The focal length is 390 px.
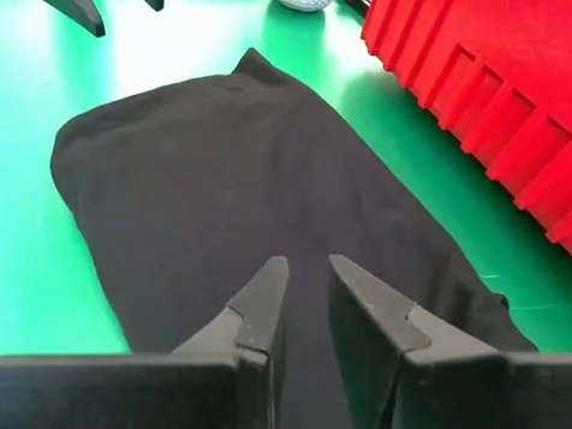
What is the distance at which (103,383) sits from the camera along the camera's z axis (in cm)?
3.3

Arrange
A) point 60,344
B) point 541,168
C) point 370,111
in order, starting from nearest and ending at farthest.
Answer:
point 60,344, point 541,168, point 370,111

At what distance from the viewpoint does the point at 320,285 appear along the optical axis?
210 mm

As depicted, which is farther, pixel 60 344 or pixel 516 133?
pixel 516 133

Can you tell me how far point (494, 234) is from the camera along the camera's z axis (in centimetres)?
30.7

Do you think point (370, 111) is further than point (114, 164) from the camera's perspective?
Yes

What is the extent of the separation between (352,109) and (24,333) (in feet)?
1.067

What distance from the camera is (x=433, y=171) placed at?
13.60 inches

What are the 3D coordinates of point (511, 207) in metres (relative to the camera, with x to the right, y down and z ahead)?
(0.188, -0.006, 0.333)

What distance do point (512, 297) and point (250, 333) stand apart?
0.262 m

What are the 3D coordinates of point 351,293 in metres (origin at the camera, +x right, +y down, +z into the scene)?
(0.014, 0.017, 0.084)

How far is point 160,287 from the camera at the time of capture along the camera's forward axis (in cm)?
19.5

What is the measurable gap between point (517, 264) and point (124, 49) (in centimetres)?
40.3

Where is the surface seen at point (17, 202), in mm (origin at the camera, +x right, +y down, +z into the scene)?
(-174, -8, 241)

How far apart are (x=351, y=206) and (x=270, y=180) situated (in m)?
0.054

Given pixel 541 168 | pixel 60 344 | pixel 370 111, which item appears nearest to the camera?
pixel 60 344

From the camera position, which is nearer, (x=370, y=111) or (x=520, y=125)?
(x=520, y=125)

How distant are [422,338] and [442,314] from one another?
147 millimetres

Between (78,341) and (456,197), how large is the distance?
0.959ft

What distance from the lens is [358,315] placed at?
80mm

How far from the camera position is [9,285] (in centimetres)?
20.4

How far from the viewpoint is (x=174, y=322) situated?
0.185m

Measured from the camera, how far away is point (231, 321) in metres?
0.068
